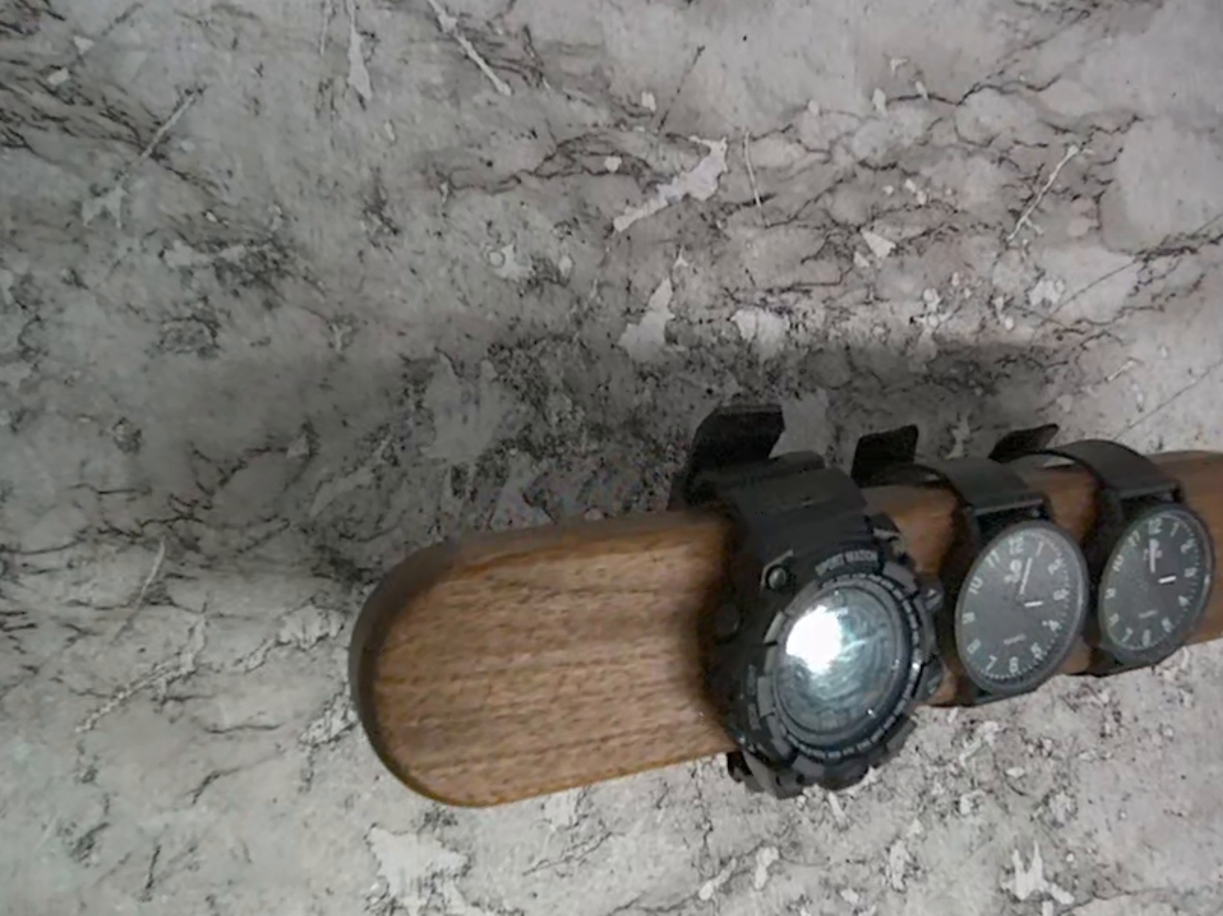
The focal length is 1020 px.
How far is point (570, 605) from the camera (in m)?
0.200
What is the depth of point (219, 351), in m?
0.254
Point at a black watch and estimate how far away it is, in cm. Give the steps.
Position in the image: (818, 661)
Edges: (714, 608), (921, 577)
Span in pixels = √((921 - 714)² + (608 - 577)²) = 209 px
Actual span ≈ 4.4 cm
Depth = focal length · actual span / span in pixels = 1020 · 4.4 / 209 = 21.5 cm
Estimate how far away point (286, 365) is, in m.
0.260
